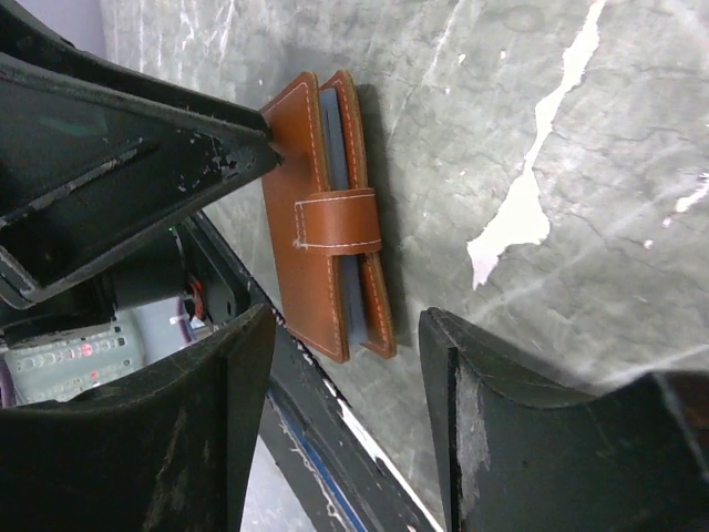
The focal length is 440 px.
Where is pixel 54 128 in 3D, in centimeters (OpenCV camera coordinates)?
(-8.7, -3.8, 12.1)

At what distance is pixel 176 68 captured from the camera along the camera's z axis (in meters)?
0.304

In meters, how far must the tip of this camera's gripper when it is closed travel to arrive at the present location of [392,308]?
0.026

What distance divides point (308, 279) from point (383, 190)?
47 mm

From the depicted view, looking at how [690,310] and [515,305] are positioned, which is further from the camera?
[515,305]

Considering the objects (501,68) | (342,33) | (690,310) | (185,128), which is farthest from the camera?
(342,33)

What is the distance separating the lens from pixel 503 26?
0.358 ft

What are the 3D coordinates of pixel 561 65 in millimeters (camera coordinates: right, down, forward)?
(46, -46, 100)

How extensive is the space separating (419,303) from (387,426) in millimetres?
68

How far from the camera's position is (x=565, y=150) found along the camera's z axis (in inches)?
4.10

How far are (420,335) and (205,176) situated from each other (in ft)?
0.288

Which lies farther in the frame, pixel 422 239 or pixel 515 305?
pixel 422 239

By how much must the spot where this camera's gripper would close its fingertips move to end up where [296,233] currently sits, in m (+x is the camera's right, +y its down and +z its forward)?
(-0.023, -0.029, 0.024)

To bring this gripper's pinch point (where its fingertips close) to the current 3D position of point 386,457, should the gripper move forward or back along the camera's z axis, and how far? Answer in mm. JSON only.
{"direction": "forward", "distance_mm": 48}

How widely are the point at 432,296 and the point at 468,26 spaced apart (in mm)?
83

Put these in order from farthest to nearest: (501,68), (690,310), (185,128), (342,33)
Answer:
(342,33), (185,128), (501,68), (690,310)

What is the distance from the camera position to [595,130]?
0.320 ft

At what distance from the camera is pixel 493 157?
0.394ft

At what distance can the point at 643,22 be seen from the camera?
0.086 m

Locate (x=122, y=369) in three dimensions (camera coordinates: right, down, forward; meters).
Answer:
(-0.379, 0.168, 0.681)

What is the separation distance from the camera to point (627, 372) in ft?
0.340

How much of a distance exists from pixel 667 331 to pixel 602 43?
6.4cm

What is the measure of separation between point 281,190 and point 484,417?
13.3 centimetres

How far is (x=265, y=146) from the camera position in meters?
0.144

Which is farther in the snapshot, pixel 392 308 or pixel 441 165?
pixel 392 308

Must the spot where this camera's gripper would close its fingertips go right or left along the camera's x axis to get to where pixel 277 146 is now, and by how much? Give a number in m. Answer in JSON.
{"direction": "left", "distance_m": 0.032}

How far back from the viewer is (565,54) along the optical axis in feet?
0.325
